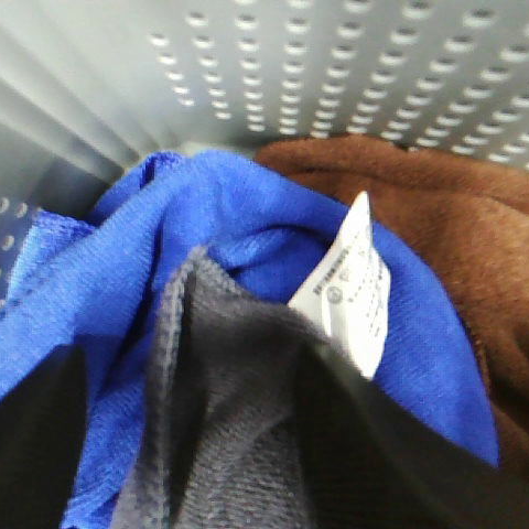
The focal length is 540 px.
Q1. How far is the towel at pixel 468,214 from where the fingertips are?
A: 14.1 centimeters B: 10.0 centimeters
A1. B

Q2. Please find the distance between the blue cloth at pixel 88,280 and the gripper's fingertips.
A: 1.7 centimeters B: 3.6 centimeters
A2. B

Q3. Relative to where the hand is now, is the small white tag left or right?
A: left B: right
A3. B

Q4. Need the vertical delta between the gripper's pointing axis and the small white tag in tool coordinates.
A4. Up by 1.9 centimeters.

